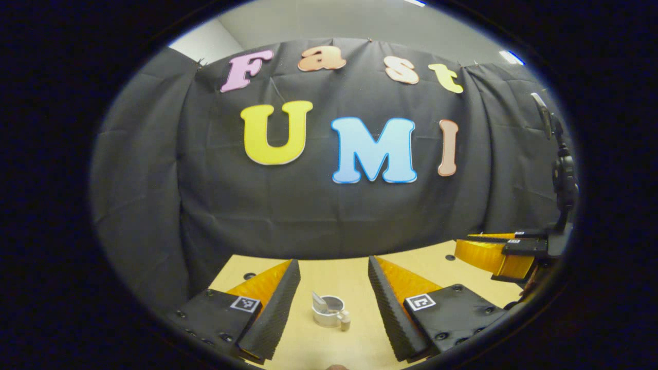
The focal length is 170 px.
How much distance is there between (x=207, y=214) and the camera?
25.73 inches

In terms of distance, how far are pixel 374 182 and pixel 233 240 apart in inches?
29.48

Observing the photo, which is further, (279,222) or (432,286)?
(279,222)

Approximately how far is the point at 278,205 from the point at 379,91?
0.71 m

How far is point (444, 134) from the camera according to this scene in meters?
0.62

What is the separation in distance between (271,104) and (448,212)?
1.07 m

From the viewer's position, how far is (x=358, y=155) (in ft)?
2.05

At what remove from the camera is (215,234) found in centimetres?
67.8

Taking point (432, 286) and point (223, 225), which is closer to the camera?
point (432, 286)

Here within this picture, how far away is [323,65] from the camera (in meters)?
0.55

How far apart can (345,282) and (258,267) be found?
1.258 ft

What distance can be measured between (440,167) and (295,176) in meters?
0.66

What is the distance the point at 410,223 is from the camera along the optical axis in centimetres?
72.1

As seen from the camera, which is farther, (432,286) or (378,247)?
(378,247)

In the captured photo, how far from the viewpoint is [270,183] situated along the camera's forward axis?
0.65 metres

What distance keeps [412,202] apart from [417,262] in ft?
1.09

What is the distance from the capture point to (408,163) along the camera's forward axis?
64.4 cm

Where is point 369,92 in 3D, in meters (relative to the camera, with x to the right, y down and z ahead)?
(0.171, -0.455, 0.572)

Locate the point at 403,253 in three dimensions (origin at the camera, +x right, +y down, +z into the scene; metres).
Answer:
(0.377, 0.378, 0.717)

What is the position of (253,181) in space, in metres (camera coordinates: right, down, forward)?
(-0.321, -0.031, 0.642)

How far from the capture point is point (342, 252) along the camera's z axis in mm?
734
